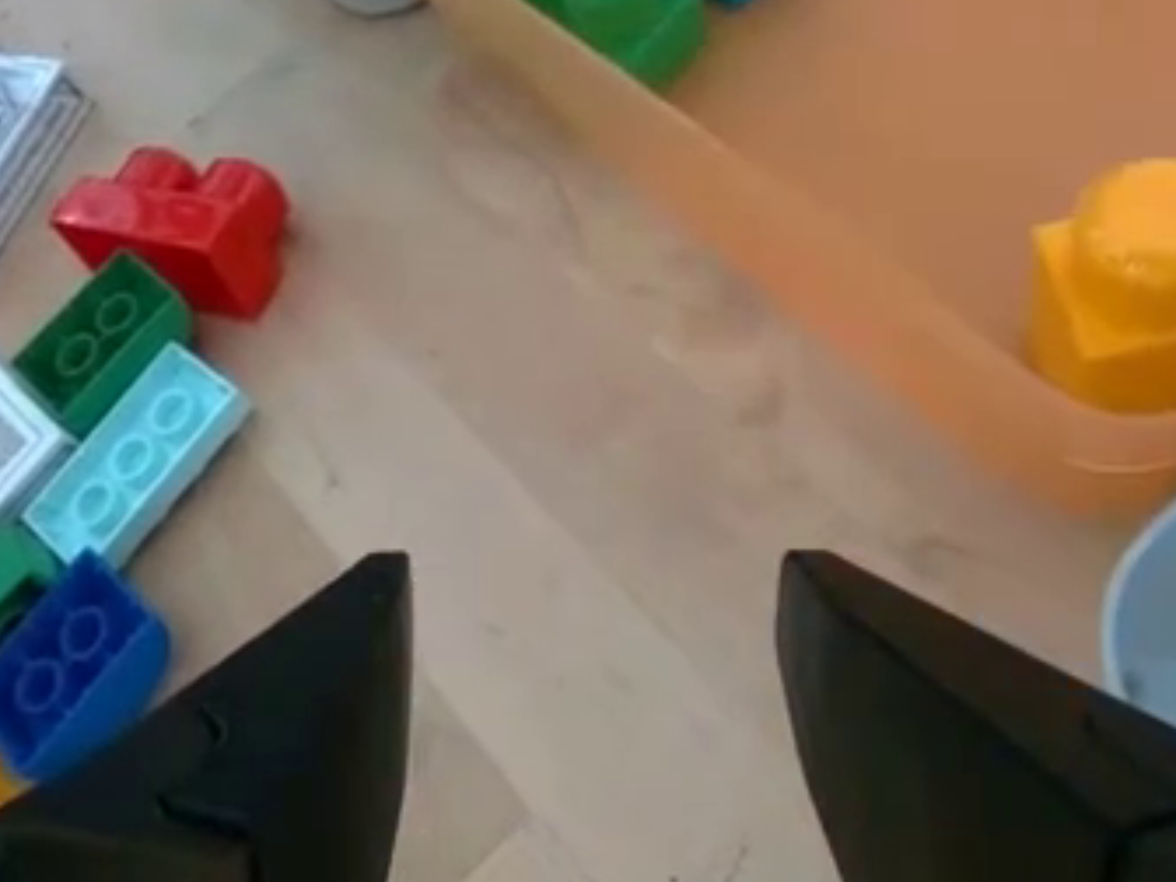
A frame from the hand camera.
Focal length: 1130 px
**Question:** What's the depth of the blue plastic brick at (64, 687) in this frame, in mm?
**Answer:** That's 269 millimeters.

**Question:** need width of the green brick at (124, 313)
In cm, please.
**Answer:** Around 4.7 centimeters across.

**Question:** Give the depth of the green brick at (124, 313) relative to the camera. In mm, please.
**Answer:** Maybe 323 millimeters.

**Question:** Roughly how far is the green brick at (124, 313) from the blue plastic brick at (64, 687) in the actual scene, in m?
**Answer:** ~0.108 meters

